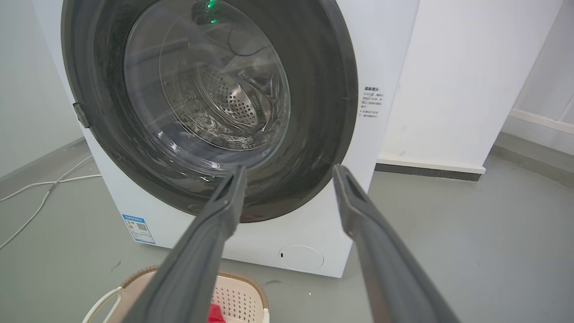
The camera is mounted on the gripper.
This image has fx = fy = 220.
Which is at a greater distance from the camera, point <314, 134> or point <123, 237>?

point <123, 237>

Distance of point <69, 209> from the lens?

32.3 inches

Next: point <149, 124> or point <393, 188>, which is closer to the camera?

point <149, 124>

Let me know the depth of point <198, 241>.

2.9 inches

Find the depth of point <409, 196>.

35.7 inches

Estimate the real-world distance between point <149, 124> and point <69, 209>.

28.6 inches

